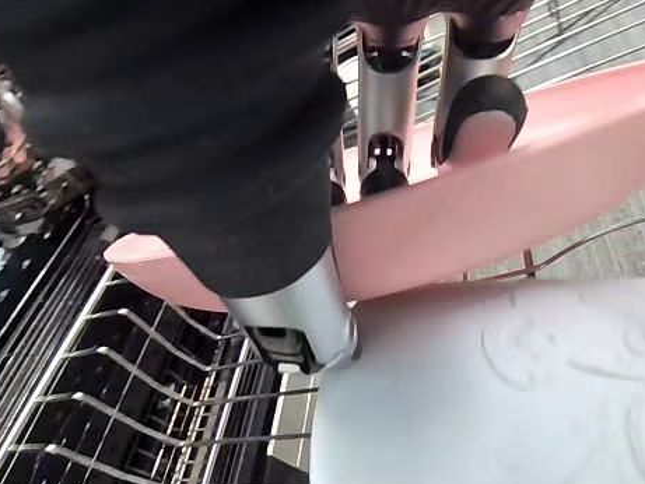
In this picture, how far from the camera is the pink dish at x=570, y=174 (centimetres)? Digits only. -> 8
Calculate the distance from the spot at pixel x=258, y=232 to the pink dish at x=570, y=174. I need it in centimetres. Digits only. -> 6
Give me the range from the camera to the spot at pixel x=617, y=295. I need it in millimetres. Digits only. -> 93
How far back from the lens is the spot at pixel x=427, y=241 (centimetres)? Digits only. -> 8
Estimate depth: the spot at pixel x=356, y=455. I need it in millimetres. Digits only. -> 89
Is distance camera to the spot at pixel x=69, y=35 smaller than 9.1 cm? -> Yes.
